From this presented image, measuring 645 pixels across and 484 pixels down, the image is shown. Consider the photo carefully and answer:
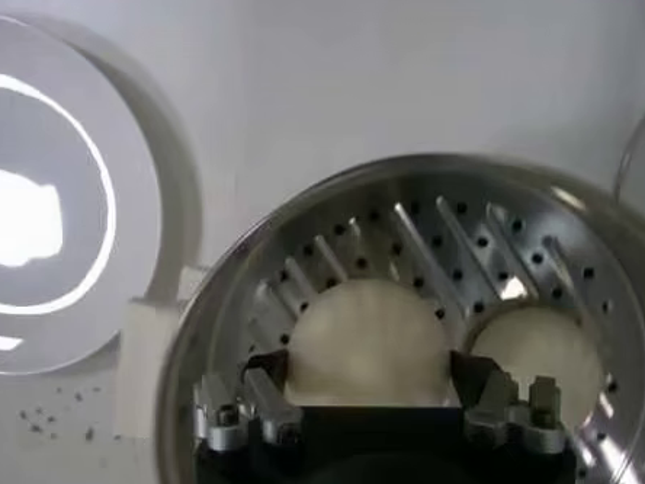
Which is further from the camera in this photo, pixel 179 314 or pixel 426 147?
pixel 426 147

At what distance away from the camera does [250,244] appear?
0.759ft

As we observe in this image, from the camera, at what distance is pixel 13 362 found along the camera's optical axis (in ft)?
1.559

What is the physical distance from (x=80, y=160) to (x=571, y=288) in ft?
1.355

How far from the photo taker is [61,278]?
46.3 centimetres

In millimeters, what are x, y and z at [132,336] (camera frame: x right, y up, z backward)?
(-102, -51, -265)

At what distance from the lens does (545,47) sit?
41.0cm

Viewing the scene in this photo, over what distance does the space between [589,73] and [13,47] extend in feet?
1.629

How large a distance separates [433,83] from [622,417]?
0.295 metres

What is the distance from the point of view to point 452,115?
421mm

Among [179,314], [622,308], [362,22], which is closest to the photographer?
[179,314]

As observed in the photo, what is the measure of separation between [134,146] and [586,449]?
16.30 inches

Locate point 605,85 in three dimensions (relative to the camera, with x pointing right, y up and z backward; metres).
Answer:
(0.248, 0.138, -0.411)

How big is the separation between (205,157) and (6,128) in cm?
18.1

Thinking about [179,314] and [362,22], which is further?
[362,22]

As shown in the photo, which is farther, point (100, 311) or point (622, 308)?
point (100, 311)

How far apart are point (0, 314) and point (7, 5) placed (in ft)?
0.918

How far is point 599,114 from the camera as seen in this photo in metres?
0.414

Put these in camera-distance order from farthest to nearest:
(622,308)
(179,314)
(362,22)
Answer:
1. (362,22)
2. (622,308)
3. (179,314)

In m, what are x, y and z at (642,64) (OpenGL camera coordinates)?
(0.280, 0.155, -0.407)

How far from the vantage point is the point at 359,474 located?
4.98 inches

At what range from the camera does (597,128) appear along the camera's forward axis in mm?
415

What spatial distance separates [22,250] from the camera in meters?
0.463
